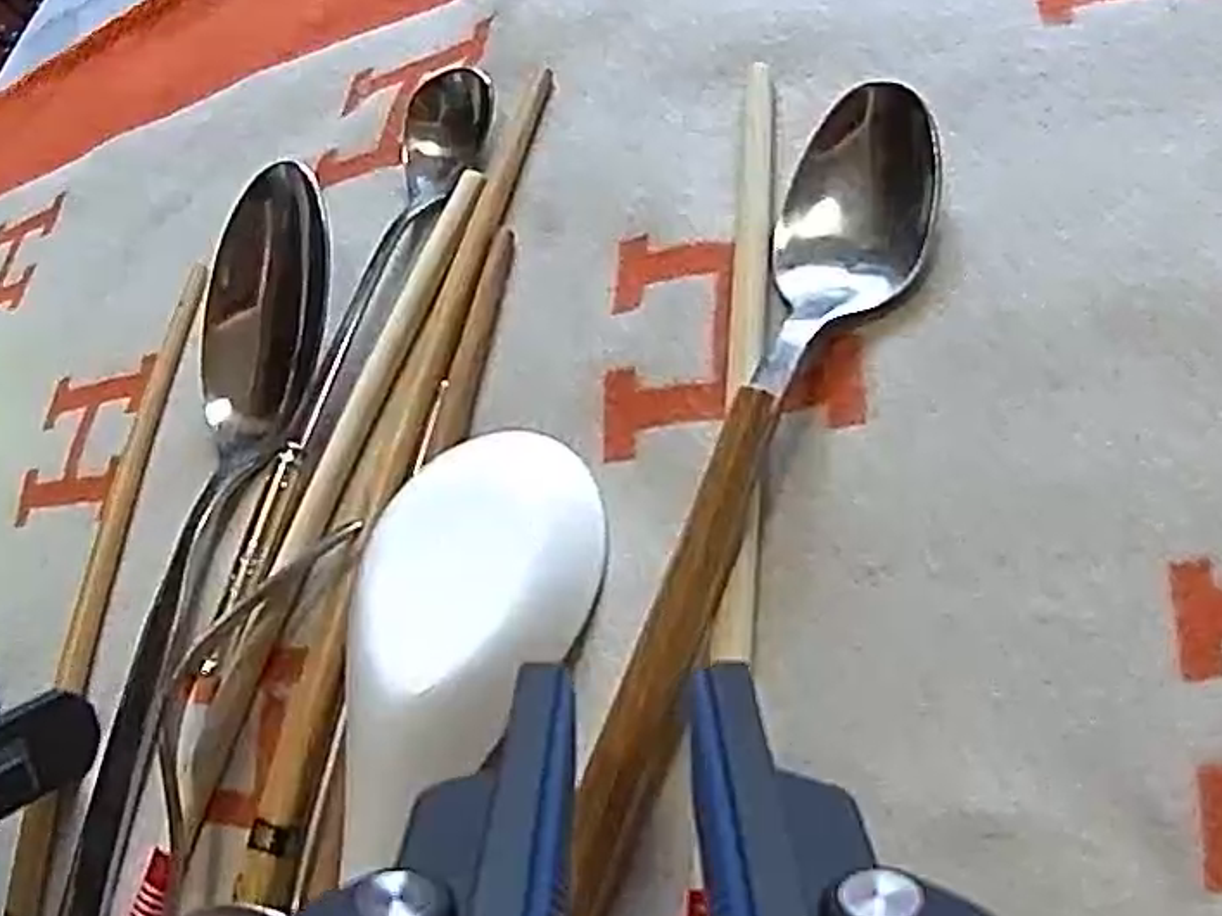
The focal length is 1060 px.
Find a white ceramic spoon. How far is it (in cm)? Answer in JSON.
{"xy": [484, 567], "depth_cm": 15.8}
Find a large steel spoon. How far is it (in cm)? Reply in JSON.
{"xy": [849, 248], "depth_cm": 16.6}
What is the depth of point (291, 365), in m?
0.205
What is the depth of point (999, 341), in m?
0.155
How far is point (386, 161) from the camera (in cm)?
24.2
